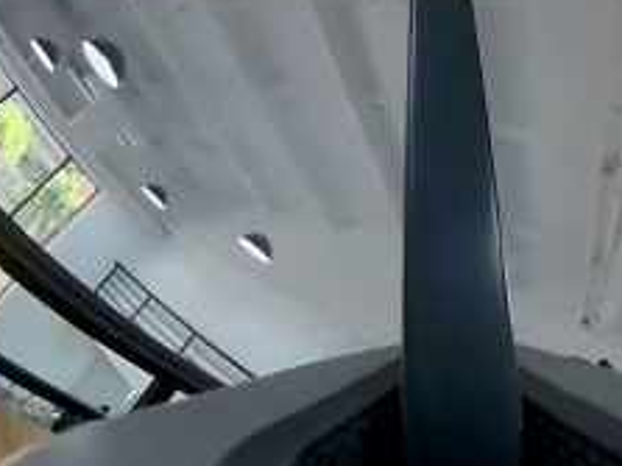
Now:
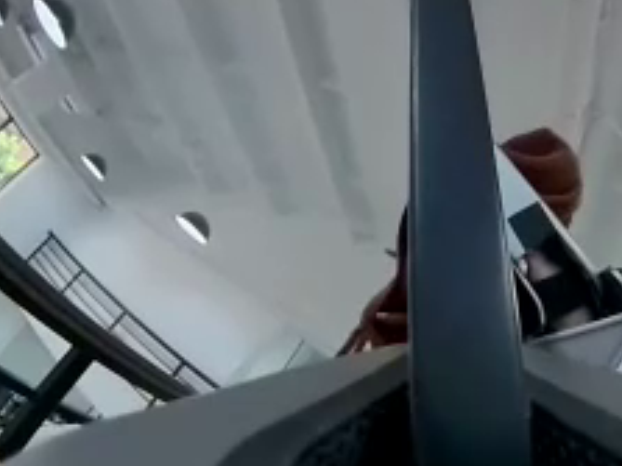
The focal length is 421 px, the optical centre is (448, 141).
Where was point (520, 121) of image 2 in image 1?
[573, 118]
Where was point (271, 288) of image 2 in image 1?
[335, 302]
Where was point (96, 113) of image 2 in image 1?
[152, 145]
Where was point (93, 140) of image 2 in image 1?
[152, 172]
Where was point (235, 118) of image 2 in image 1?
[288, 139]
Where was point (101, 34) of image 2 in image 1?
[150, 70]
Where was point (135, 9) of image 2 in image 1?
[181, 43]
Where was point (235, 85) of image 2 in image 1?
[285, 107]
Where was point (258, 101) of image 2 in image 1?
[308, 121]
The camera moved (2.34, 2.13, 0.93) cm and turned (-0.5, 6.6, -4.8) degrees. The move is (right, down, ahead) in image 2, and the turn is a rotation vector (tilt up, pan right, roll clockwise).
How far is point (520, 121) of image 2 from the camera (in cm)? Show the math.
Same point in image 1: (573, 118)
Lens distortion: small
Without the rotation = (573, 118) rotated by (0.5, -6.6, 4.8) degrees = (523, 123)
Disparity in x = 523 - 520 = 3 px, too small to triangulate
Estimated depth ~ 336.1 cm
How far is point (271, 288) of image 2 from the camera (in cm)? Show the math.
Same point in image 1: (335, 302)
Lens distortion: too large to triangulate
Estimated depth ~ 587.9 cm
